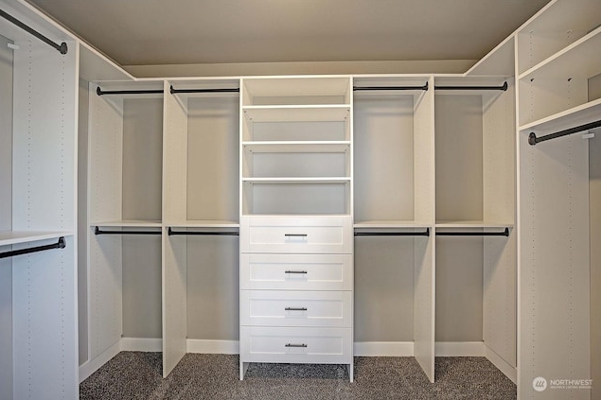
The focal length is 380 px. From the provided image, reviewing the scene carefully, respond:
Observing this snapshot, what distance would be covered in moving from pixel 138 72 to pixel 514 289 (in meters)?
3.28

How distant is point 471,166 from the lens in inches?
117

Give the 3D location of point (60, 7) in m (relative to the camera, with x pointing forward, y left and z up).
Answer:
(2.22, 1.42, 1.14)

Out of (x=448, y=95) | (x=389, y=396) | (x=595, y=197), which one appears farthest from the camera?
(x=448, y=95)

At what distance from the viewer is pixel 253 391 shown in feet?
7.92

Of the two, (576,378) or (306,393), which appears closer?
(576,378)

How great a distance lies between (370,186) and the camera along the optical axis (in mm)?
3016

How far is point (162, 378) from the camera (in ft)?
8.42

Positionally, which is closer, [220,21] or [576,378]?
[576,378]

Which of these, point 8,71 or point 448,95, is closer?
point 8,71

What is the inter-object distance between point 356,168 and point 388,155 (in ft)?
0.90

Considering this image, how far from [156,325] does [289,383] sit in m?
1.22

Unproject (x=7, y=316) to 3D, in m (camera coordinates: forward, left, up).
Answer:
(1.97, 1.53, -0.61)

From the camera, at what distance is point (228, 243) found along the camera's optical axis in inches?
120

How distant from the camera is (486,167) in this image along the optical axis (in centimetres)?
294

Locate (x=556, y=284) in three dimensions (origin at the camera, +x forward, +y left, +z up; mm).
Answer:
(1979, -1338, -441)

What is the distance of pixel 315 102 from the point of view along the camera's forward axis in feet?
9.81

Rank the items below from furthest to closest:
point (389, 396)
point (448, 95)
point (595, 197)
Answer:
point (448, 95) → point (389, 396) → point (595, 197)

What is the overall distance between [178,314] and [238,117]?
5.25 ft

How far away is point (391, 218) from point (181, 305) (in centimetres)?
177

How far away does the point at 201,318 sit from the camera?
306cm

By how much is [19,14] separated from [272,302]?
204cm

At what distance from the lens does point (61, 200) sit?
2.01 m
